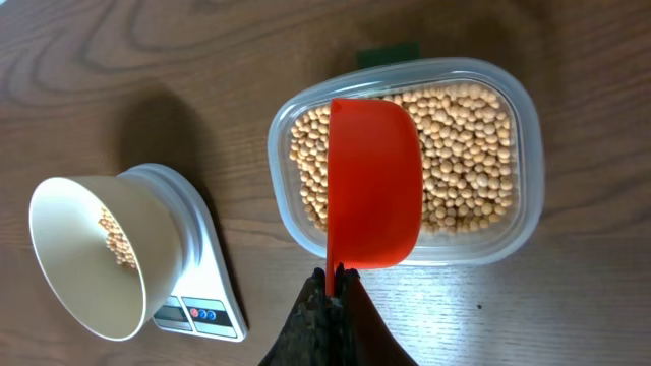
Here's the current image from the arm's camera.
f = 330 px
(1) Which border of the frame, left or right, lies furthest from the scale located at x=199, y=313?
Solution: Right
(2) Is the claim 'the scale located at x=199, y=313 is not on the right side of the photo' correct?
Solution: Yes
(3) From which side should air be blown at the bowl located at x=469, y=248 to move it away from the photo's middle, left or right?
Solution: Left
